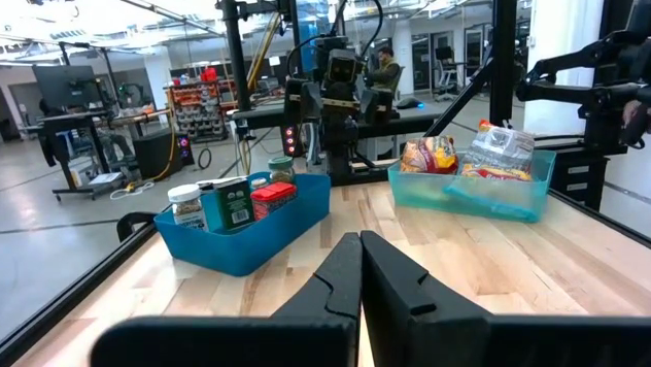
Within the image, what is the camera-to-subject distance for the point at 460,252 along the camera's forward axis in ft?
1.45

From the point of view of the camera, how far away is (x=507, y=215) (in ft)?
1.68

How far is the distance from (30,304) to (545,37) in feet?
14.83

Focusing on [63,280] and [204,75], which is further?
[204,75]

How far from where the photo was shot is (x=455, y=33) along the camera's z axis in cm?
414.1

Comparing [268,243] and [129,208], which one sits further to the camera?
[129,208]

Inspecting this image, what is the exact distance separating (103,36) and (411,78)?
13.295 feet

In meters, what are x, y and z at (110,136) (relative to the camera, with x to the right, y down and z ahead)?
(-2.570, -0.561, 3.979)

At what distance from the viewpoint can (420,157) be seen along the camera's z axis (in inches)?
24.70

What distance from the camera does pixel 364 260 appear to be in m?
0.09

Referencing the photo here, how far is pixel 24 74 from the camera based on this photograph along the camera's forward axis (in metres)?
4.40

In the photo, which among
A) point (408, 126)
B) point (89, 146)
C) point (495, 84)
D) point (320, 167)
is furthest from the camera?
point (89, 146)

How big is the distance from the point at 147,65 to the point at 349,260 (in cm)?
534.6

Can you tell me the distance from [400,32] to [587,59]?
373.0cm

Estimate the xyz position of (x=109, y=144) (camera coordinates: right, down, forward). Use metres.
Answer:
(-2.602, -0.466, 4.008)

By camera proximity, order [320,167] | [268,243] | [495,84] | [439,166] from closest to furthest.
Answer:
[268,243] < [439,166] < [495,84] < [320,167]

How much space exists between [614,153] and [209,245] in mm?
881

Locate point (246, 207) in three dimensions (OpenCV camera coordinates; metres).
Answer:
(-0.145, 0.045, 0.616)

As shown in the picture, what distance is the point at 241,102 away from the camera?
1262mm

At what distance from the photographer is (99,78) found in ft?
13.52

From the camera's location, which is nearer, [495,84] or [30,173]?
[495,84]

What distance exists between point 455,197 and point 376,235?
498 millimetres

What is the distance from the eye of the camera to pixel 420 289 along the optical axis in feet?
0.22
